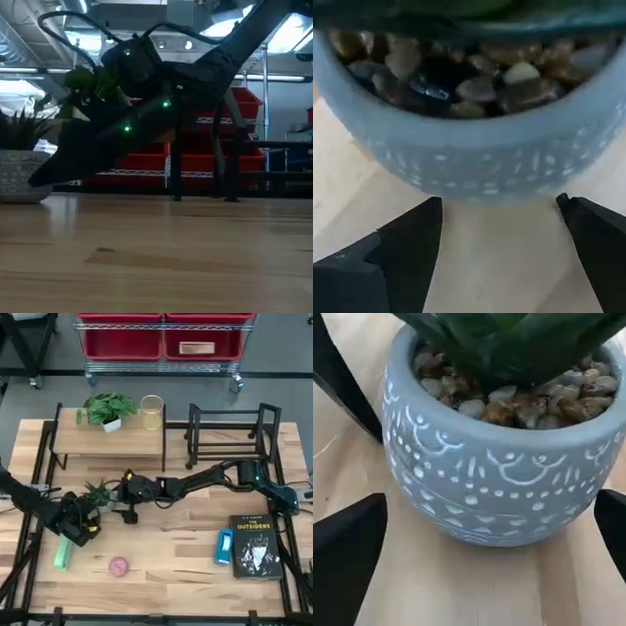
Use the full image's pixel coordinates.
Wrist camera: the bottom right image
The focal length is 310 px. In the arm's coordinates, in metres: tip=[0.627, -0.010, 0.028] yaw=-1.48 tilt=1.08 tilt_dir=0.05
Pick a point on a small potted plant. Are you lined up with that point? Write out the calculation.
Small potted plant: at (508, 465)
Going straight down, the gripper lands at: (494, 508)
Offset right in the image ≈ -0.001 m
Offset up in the image ≈ -0.004 m
Image right, in the arm's axes = (cos(yaw), sin(yaw)) = (cos(-1.48), sin(-1.48)) = (0.091, -0.996)
Image up, in the arm's axes = (-sin(yaw), cos(yaw)) = (0.996, 0.091)
Move = offset right · image right + offset up · image up = -0.001 · (0.091, -0.996) + (-0.004) · (0.996, 0.091) = (-0.004, 0.001) m
Goal = tip + move = (0.627, -0.010) + (-0.004, 0.001) = (0.623, -0.009) m
Distance to move = √((-0.004)² + 0.001²) = 0.004 m
Lined up (within 0.02 m)? 0.004 < 0.02, so yes
